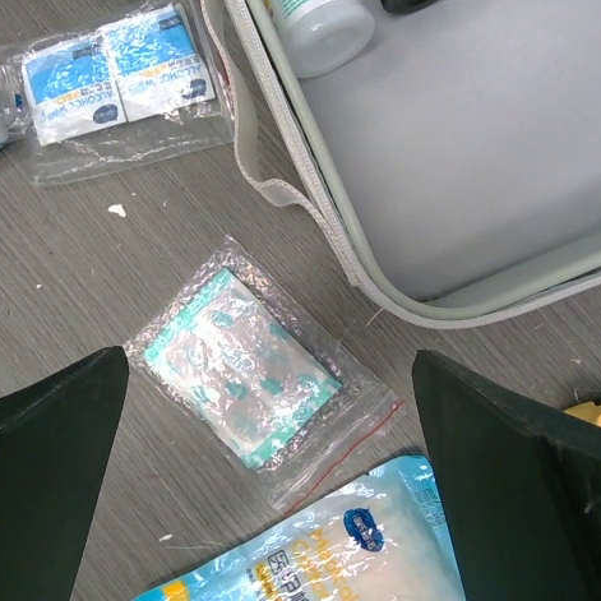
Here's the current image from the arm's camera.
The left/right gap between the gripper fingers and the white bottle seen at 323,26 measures 0.023 m right.
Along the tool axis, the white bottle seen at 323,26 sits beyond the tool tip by 0.149 m.
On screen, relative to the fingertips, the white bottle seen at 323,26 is higher.
